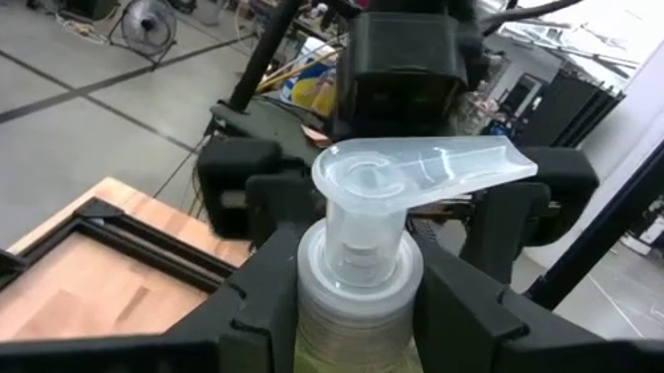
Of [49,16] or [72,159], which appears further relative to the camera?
[49,16]

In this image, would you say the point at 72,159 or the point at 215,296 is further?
the point at 72,159

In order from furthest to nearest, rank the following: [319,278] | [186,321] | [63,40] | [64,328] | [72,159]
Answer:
[63,40] → [72,159] → [64,328] → [319,278] → [186,321]

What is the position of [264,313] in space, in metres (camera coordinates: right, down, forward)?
(-0.010, 0.019, 0.066)

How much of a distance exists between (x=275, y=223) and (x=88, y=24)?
14.669 feet

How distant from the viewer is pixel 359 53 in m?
0.182

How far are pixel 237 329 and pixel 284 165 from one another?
0.156m

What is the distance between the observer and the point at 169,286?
691mm

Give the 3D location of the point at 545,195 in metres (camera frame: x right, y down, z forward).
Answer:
(0.097, 0.004, 0.198)

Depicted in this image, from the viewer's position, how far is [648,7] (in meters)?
3.683

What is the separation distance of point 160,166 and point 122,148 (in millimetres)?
241

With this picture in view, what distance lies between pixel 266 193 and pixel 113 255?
0.597m

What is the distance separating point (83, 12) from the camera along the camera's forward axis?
12.593 ft

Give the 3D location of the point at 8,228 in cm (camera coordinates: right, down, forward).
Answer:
(-127.8, 16.8, 164.7)

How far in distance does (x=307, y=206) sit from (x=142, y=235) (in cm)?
63.7

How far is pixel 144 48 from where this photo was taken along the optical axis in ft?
12.584

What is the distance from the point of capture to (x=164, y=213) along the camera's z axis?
33.05 inches

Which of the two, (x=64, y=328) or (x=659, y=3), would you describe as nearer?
(x=64, y=328)

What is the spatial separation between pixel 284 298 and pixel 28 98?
2.994 metres

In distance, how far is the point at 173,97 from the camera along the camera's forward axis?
11.292ft

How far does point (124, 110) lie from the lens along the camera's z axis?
2.865 m

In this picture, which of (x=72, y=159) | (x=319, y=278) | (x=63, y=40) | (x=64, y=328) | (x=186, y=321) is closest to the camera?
(x=186, y=321)

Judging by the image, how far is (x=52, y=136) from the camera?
2.269m
